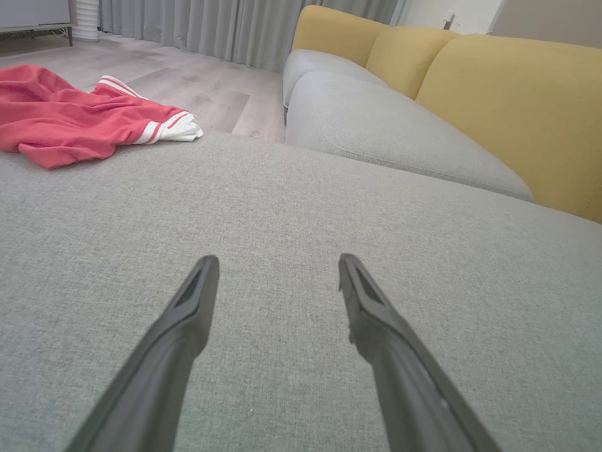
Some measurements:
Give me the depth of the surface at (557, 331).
251 millimeters

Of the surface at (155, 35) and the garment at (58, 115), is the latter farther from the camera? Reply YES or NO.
NO

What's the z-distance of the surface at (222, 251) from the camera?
224 millimeters

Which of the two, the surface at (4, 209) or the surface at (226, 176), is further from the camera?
The surface at (226, 176)

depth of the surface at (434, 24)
2287 millimeters

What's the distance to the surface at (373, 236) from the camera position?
288 millimeters

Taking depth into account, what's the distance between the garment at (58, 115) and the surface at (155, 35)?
3789 millimeters

